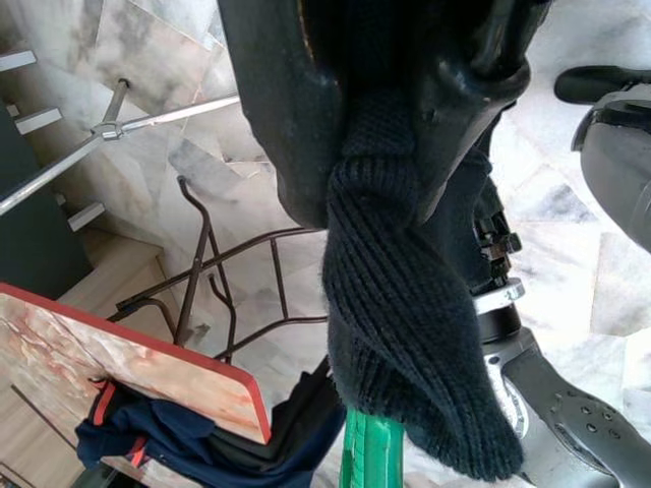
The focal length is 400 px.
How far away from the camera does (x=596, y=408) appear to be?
0.841 ft

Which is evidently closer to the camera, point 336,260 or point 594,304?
point 336,260

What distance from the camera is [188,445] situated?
2.471 feet

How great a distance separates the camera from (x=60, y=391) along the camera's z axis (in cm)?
100.2

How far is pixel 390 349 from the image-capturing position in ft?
0.19

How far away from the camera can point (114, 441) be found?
74.5cm

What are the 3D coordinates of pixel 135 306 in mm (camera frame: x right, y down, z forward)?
(-458, 134, 994)

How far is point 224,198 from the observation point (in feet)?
4.37

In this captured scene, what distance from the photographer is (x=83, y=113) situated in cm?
135.6

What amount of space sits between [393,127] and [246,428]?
2.437 ft

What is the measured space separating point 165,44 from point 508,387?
3.766ft

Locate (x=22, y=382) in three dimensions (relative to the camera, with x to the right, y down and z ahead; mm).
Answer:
(-811, 354, 1097)

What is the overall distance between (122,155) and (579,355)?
5.151 feet

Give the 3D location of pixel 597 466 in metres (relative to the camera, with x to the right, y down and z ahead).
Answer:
(0.157, 0.123, 0.232)

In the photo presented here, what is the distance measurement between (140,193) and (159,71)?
51.3cm

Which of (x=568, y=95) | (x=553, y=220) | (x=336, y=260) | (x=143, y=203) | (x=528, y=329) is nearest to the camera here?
(x=336, y=260)

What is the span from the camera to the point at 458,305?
0.195 ft

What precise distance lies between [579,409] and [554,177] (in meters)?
0.76

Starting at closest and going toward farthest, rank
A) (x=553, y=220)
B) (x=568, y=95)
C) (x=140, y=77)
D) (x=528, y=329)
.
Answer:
(x=528, y=329) < (x=568, y=95) < (x=553, y=220) < (x=140, y=77)

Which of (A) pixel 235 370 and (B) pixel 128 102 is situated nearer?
(A) pixel 235 370

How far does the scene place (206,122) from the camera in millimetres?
1164

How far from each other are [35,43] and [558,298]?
5.580 ft

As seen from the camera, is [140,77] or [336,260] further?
[140,77]
